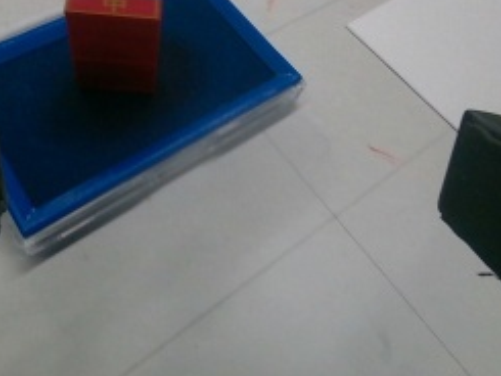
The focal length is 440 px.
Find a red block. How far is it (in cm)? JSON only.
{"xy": [113, 39], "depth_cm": 16.3}
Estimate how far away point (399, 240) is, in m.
0.182
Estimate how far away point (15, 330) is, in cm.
15.1
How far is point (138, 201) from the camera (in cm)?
17.8
